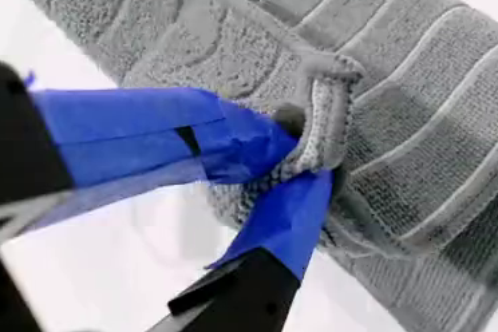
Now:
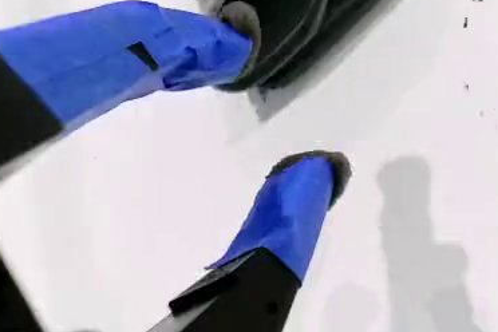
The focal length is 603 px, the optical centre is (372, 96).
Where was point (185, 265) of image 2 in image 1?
out of view
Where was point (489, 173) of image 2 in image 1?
out of view
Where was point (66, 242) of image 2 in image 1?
out of view
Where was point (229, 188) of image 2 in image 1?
out of view
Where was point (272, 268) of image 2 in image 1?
on the gripper
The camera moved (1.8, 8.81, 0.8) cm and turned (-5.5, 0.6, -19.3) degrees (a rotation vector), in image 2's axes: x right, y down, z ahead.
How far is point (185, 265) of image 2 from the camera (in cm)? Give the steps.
In image 1: out of view, so can't triangulate
Estimated depth ≈ 23.6 cm
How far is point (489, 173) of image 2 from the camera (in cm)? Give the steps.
In image 1: out of view, so can't triangulate
Estimated depth ≈ 17.2 cm
